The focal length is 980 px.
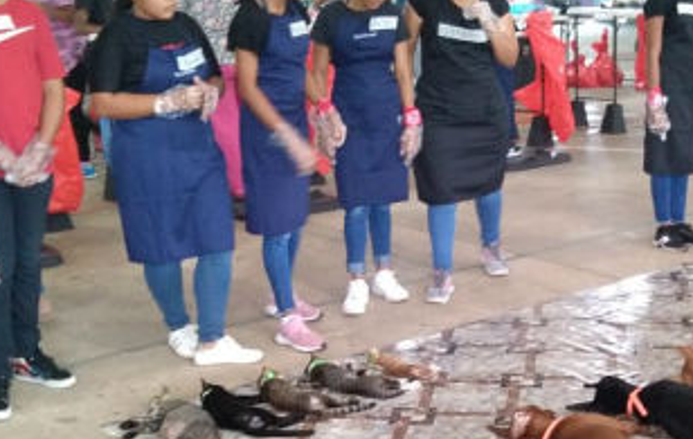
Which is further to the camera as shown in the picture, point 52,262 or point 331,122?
point 52,262

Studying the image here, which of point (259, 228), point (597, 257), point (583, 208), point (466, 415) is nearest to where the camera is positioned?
point (466, 415)

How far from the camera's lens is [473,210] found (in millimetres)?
6260

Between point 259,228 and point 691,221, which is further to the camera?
point 691,221

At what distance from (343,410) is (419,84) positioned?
167 centimetres

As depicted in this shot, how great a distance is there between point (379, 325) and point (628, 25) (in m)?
14.6

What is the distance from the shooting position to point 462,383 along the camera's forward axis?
355cm

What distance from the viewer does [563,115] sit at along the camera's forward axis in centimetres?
763

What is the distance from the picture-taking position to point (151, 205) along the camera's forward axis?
363 centimetres

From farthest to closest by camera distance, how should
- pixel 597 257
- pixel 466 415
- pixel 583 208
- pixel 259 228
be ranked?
pixel 583 208, pixel 597 257, pixel 259 228, pixel 466 415

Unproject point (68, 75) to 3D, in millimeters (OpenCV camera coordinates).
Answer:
(-1844, -960, 6754)

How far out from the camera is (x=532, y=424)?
2.95m

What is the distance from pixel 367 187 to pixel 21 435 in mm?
1718

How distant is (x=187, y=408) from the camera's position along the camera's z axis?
127 inches

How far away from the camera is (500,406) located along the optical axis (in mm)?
3355

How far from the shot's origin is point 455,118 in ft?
14.3

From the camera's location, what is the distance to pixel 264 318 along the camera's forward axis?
4437mm

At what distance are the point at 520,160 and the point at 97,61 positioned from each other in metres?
4.47

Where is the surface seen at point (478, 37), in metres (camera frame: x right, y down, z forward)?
(0.57, -0.79, 4.25)

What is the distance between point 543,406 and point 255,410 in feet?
3.20

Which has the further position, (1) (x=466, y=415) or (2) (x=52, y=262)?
(2) (x=52, y=262)

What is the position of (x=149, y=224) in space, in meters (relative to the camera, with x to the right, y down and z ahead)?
(-0.71, 0.02, 3.65)

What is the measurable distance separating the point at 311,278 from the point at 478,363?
4.79 ft
